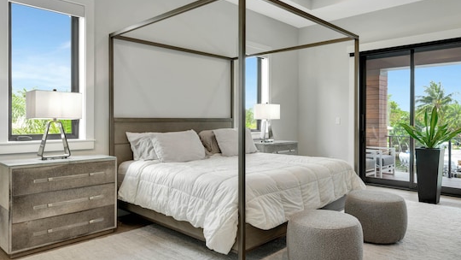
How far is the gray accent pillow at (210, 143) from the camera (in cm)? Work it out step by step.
Endpoints: (204, 130), (213, 154)
Physical span ≈ 32.1 cm
Span in pixels = √((213 − 204)² + (154 − 130)²) = 26 px
Focal length ≈ 330 px
Depth = focal length × physical span / span in pixels = 330 × 32.1 / 26 = 407.4 cm
